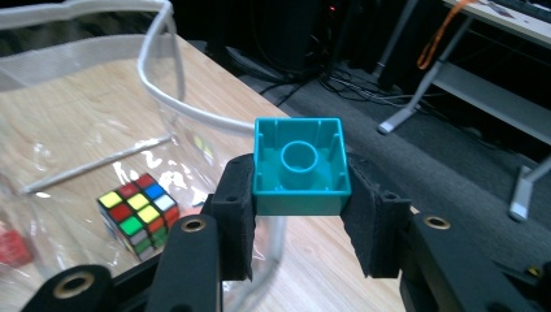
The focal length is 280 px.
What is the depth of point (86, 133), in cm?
40.1
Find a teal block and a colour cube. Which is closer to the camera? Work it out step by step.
Teal block: pixel (300, 180), depth ≈ 9.3 cm
Colour cube: pixel (138, 207), depth ≈ 27.7 cm
Comparison: 9.3 < 27.7
Closer to the camera: teal block
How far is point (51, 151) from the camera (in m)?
0.368
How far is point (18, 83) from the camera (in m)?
0.225
